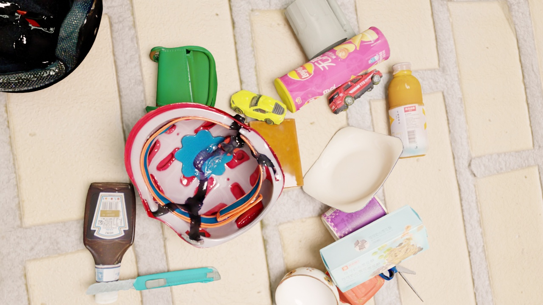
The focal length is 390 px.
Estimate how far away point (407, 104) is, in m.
0.743
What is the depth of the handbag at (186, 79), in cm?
68.1
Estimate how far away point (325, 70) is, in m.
0.689
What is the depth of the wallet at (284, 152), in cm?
72.1
